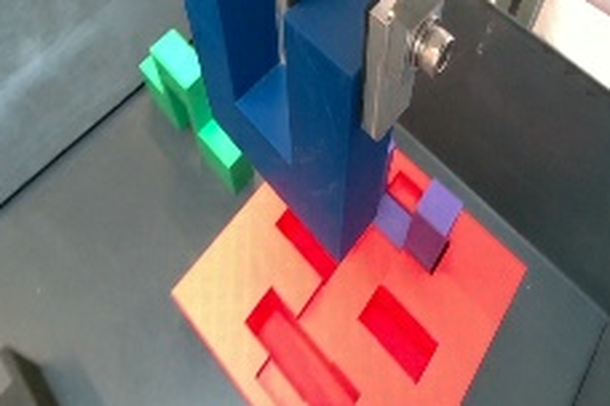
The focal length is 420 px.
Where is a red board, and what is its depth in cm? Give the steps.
Location: (362, 367)
Endpoints: (198, 260), (467, 392)
Span in the image = sqrt((467 - 198)**2 + (392 - 260)**2) = 300 px
True span ~ 24.6 cm
Depth = focal length * true span / span in the image = 420 * 24.6 / 300 = 34.4 cm
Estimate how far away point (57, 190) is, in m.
0.47
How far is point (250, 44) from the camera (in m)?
0.19
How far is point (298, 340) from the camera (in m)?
0.40
